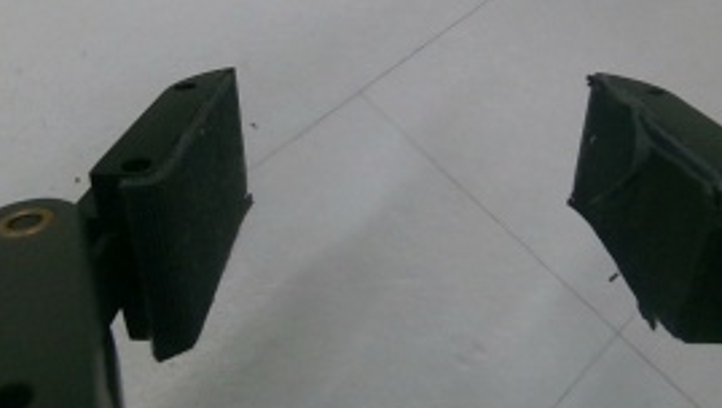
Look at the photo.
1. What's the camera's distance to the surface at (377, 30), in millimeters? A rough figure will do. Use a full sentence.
The surface at (377, 30) appears at a camera distance of 177 millimetres.
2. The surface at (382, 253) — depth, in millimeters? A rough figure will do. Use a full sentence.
In camera coordinates, the surface at (382, 253) has a depth of 146 millimetres.
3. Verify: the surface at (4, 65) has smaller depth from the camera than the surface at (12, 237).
No
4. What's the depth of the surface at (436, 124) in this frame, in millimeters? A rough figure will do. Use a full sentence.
Looking through the camera, the surface at (436, 124) is about 163 millimetres away.
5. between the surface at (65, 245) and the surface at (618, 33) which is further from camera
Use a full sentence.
In terms of distance to the camera, between the surface at (65, 245) and the surface at (618, 33) the larger belongs to the surface at (618, 33).
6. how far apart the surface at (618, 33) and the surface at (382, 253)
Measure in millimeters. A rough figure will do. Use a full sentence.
The Euclidean distance from the surface at (618, 33) to the surface at (382, 253) measures 106 millimetres.
